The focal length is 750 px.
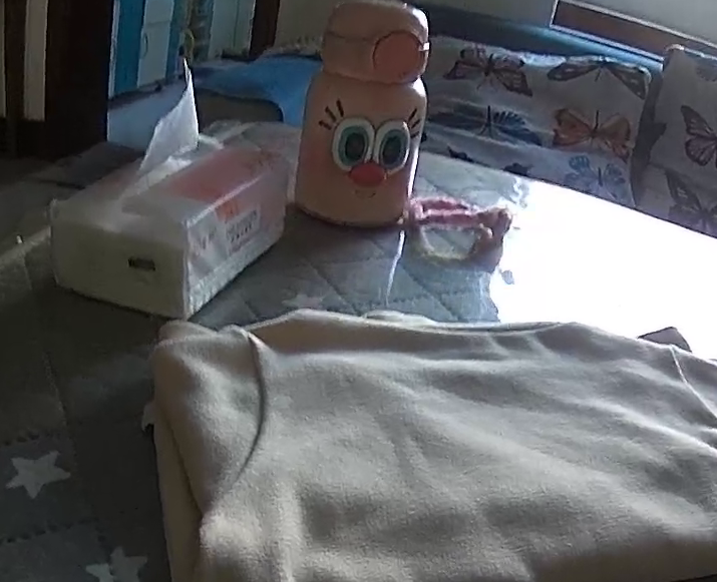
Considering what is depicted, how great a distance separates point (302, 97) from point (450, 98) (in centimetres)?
46.5

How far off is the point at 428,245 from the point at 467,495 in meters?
0.269

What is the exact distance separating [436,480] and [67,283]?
0.235m

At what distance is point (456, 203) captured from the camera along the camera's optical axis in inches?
21.92

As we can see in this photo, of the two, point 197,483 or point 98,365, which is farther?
point 98,365

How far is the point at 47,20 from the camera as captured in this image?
2.353 m

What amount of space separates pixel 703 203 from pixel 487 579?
5.639 ft

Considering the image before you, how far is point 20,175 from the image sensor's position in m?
2.436

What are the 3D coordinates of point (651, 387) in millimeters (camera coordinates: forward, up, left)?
(336, -43, -140)

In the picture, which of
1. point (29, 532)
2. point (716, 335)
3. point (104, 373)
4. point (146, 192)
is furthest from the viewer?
point (716, 335)

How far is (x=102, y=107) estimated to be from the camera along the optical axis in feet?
8.889

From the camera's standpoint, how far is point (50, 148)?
8.390 ft

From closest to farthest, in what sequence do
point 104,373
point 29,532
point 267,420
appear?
1. point 29,532
2. point 267,420
3. point 104,373

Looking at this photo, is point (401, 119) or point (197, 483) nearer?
point (197, 483)

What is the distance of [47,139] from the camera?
2546mm

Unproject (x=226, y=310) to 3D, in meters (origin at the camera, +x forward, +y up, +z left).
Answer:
(0.390, -0.009, 0.070)

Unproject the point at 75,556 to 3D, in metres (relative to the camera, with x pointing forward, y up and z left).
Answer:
(0.231, -0.086, 0.098)

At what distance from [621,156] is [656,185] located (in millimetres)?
115

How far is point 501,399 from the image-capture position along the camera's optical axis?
0.312m

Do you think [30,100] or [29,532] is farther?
[30,100]

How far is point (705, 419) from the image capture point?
32.0 centimetres

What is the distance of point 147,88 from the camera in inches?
135.85

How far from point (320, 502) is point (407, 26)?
0.327 m
